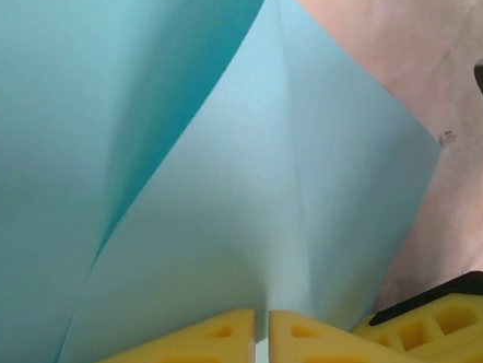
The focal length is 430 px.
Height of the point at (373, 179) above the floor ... 0 cm
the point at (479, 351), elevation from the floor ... 4 cm
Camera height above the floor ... 7 cm
